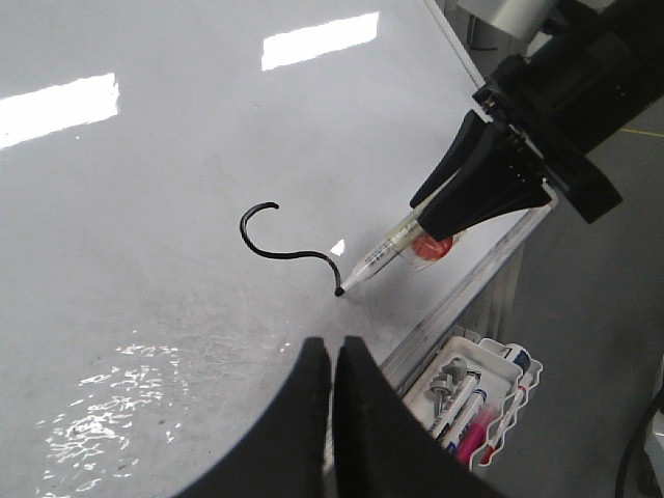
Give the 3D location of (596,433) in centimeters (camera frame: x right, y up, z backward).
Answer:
(73.0, -56.8, -143.2)

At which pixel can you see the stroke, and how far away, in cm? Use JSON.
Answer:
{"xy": [270, 254], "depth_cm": 33.3}

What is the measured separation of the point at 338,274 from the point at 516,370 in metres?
0.324

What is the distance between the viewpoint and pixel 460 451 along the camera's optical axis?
486 millimetres

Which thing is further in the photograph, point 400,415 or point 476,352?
point 476,352

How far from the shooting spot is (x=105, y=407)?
242 millimetres

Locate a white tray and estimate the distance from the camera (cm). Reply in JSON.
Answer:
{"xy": [509, 364], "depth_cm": 58.7}

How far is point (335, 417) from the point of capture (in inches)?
3.73

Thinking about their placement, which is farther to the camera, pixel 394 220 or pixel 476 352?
pixel 476 352

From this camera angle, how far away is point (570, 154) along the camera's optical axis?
0.248 meters

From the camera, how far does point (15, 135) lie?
260 millimetres

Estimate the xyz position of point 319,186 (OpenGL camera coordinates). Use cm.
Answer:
(-1.0, 3.2, -38.3)

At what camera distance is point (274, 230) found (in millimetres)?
342

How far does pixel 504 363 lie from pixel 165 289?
1.443ft

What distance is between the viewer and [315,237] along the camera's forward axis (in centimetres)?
36.3

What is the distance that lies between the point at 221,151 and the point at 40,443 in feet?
0.627

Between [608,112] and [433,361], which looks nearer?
[608,112]

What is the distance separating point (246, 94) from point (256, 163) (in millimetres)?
55

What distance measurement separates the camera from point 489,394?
0.558m
